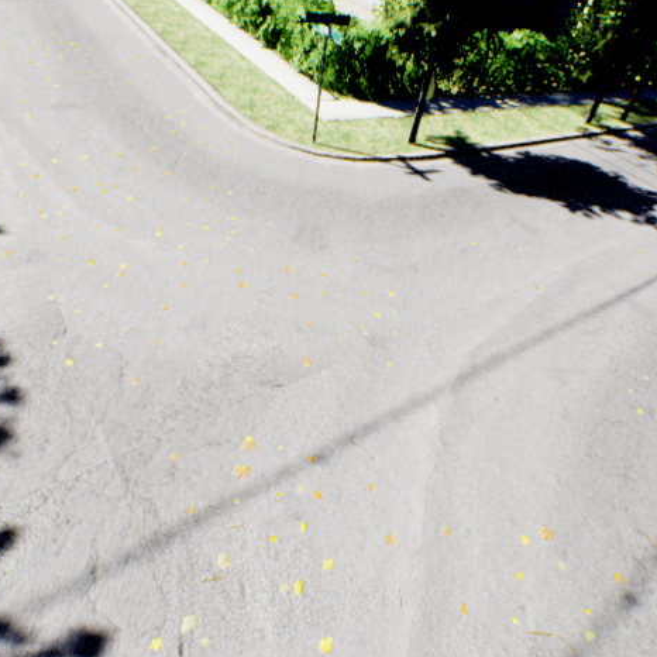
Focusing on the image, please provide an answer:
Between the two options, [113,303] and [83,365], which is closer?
[83,365]

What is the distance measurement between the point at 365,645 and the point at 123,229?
20.3 feet

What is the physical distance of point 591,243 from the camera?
8875 millimetres

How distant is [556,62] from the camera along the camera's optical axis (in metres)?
15.6

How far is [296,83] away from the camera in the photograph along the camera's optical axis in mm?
12496

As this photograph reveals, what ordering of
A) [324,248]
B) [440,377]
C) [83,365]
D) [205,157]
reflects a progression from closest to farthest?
[83,365]
[440,377]
[324,248]
[205,157]

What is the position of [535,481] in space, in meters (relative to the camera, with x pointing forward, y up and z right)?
(4.90, -1.70, 2.32)

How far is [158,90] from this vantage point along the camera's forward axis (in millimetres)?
10898

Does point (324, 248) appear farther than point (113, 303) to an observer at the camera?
Yes

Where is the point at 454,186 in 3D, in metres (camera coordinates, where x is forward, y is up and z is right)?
(9.76, 3.18, 2.86)

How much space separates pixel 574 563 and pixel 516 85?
618 inches

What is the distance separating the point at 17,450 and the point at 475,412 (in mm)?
4786

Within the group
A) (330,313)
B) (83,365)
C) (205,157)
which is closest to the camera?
(83,365)

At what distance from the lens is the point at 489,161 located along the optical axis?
11101mm

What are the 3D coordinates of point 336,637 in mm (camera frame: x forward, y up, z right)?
(3740, -2479, 87)

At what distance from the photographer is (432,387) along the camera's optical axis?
18.5 feet

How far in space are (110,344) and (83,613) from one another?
275cm

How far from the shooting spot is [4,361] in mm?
5161

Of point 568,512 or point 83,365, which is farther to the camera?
point 83,365

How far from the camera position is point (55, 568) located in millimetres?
3890

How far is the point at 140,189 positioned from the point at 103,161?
112 centimetres

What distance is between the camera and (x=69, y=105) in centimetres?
964

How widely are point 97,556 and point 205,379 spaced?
1.92 metres
